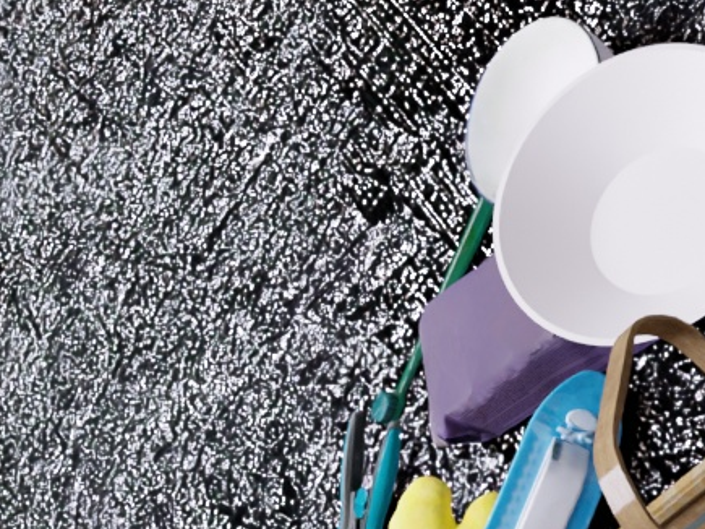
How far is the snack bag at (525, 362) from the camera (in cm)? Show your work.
Endpoints: (439, 442), (592, 346)
Real size ~ 11.1 cm
Apparent size = sqrt((592 - 439)**2 + (442 - 346)**2) = 181 px
Focal length ~ 1490 px
Distance from the camera = focal length * real size / apparent size = 1490 * 11.1 / 181 = 91.4 cm
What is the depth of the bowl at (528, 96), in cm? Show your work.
Endpoints: (591, 33), (472, 183)
Real size ~ 11.7 cm
Apparent size = sqrt((591 - 472)**2 + (183 - 33)**2) = 191 px
Distance from the camera = focal length * real size / apparent size = 1490 * 11.7 / 191 = 91.3 cm
